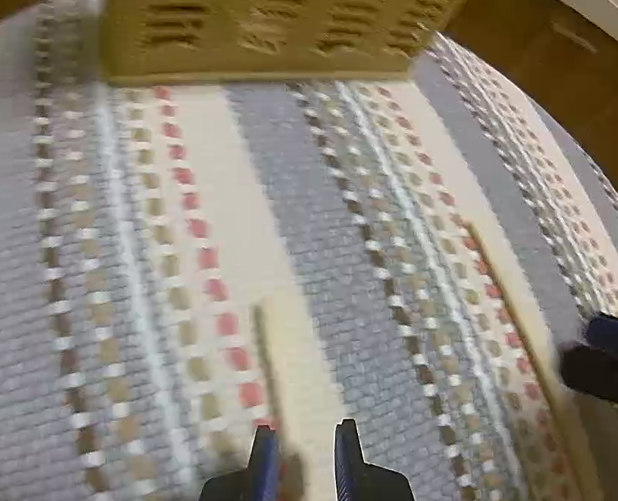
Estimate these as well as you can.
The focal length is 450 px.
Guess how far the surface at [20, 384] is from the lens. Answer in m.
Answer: 0.119 metres.
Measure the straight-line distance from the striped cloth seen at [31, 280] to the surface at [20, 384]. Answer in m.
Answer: 0.037 metres.
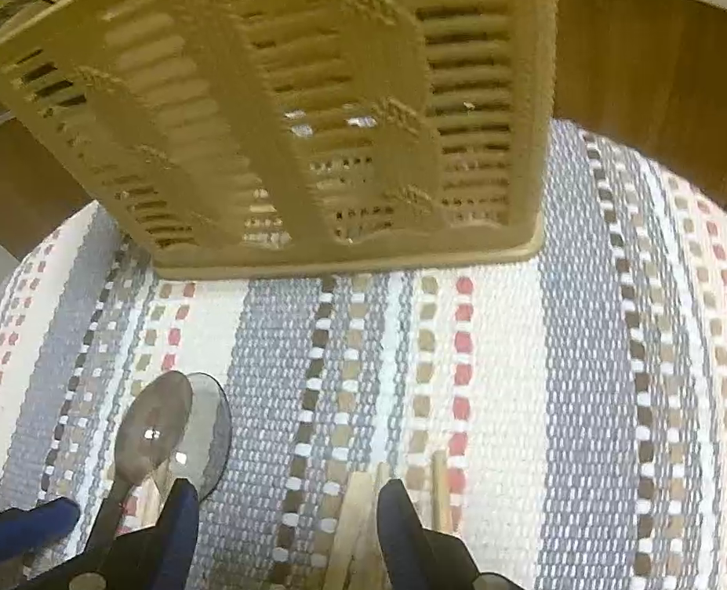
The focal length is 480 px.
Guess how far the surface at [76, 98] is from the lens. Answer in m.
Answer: 0.131 metres.
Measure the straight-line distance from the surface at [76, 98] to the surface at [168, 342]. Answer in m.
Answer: 0.118 metres.
